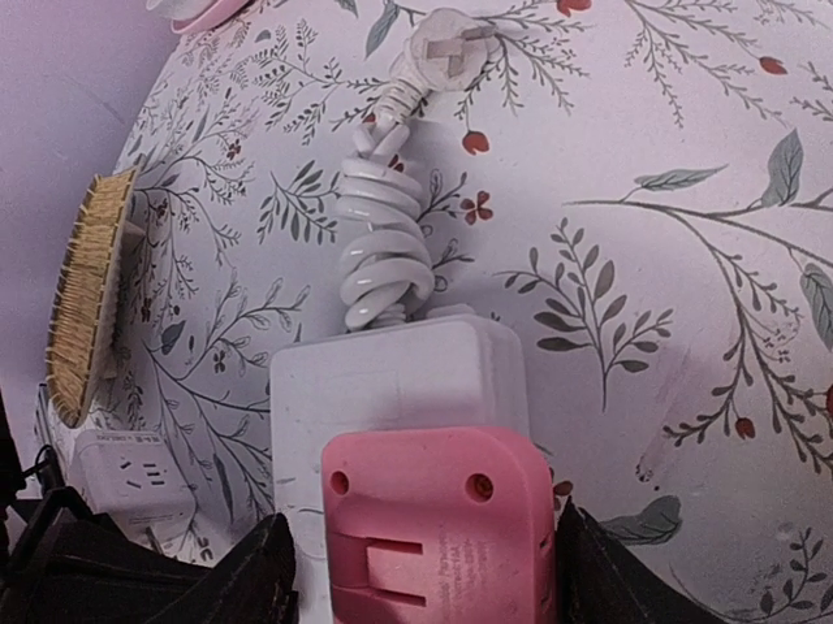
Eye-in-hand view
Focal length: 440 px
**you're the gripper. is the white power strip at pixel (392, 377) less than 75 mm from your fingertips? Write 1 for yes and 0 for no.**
1

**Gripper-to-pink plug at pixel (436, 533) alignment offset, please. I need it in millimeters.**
2 mm right and 10 mm up

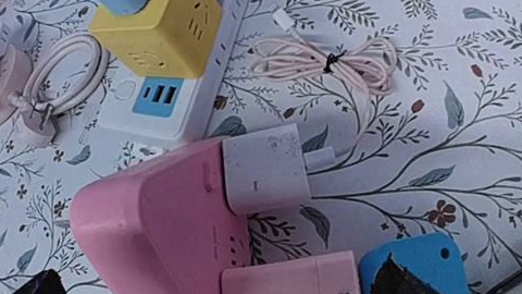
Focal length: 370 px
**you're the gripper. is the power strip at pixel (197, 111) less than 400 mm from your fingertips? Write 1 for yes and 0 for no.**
1

